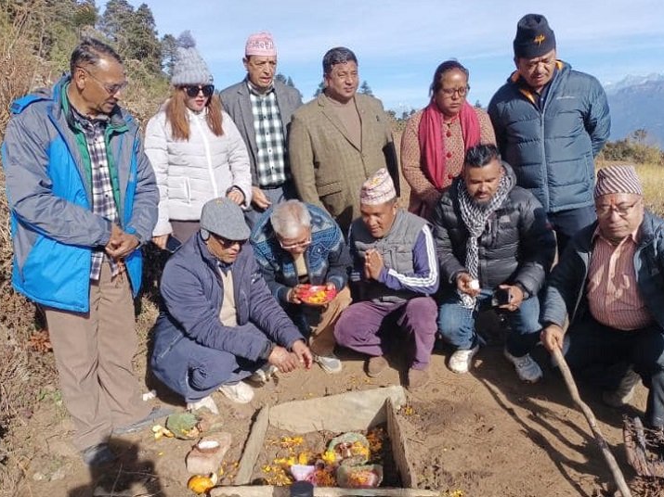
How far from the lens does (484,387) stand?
3.71 m

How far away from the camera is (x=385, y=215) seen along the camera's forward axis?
3.52 meters

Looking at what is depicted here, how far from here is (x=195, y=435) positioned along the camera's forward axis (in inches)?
130

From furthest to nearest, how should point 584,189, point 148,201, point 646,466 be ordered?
point 584,189
point 148,201
point 646,466

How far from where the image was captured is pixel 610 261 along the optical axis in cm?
303

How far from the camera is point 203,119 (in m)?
3.68

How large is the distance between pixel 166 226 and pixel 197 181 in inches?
15.2

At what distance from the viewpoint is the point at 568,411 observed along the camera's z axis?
11.0 feet

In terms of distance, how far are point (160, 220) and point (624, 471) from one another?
3.20 m

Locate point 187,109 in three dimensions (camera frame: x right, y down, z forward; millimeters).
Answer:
(-993, -952, 3608)

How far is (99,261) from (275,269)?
1.24m

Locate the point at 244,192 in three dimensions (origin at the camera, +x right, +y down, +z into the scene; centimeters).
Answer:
(-64, -41, 385)

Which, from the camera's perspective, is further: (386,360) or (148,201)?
(386,360)

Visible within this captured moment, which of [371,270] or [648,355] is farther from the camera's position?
[371,270]

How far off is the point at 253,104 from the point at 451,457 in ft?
9.38

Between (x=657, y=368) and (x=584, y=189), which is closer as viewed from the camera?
(x=657, y=368)

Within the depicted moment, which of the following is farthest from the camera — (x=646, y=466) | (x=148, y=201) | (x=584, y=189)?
(x=584, y=189)

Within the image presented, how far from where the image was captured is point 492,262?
3.79 m

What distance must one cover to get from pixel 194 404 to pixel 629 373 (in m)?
2.79

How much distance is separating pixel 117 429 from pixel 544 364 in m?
3.00

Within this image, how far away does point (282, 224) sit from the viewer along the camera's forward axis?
3458 millimetres

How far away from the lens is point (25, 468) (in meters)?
3.05

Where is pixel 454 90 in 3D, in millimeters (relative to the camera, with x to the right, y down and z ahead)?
(873, -1127, 3729)
